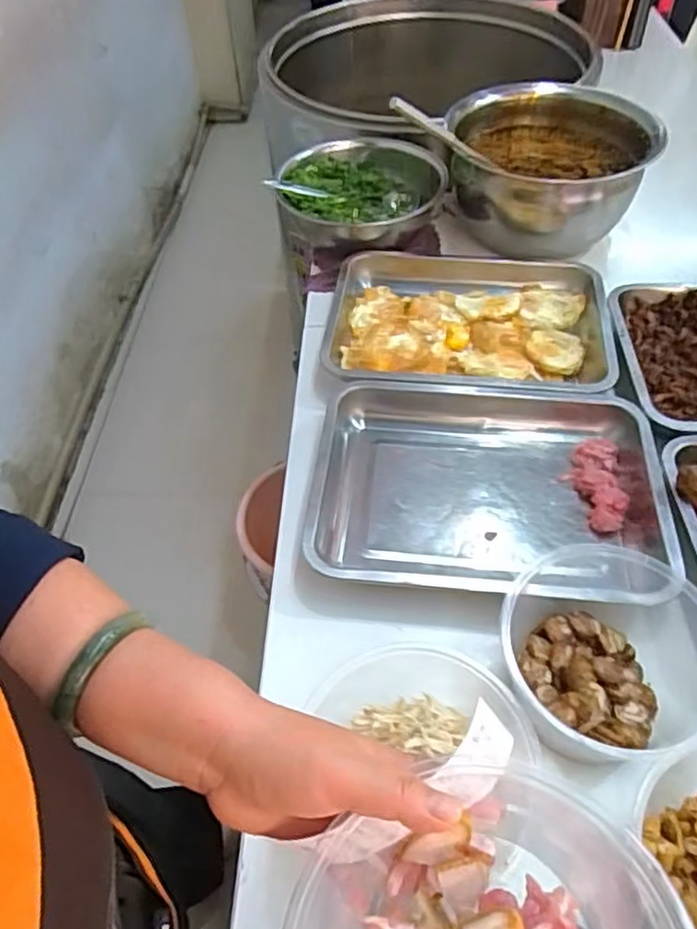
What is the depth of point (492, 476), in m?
0.661
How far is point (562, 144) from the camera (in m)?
0.919
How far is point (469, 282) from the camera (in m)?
0.843
